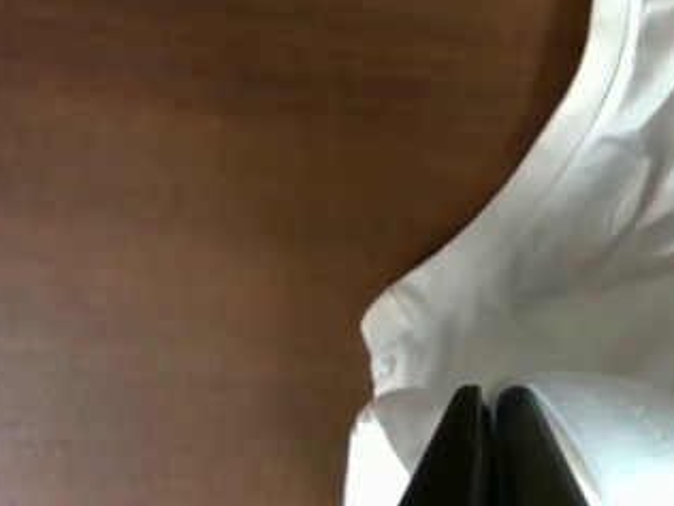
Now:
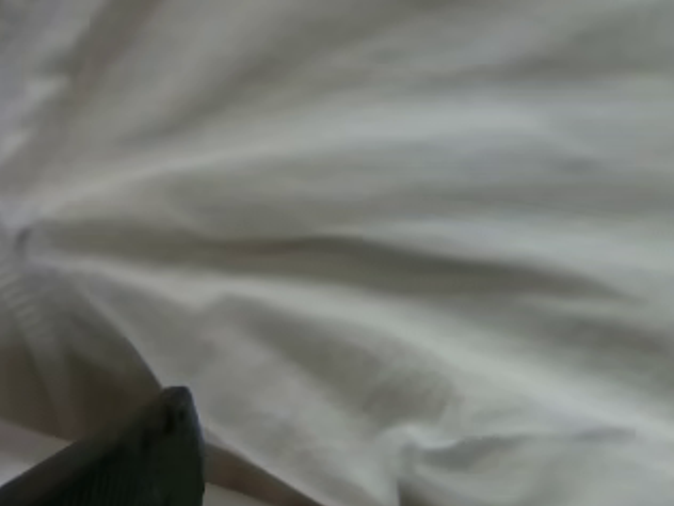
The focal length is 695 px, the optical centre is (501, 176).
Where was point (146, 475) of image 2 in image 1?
on the gripper
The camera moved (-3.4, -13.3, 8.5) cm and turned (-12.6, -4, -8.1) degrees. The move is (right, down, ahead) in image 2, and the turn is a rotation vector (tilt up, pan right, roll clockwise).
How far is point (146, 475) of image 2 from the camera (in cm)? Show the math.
Same point in image 1: it moves with the camera, so can't triangulate
Estimated depth ≈ 8.1 cm
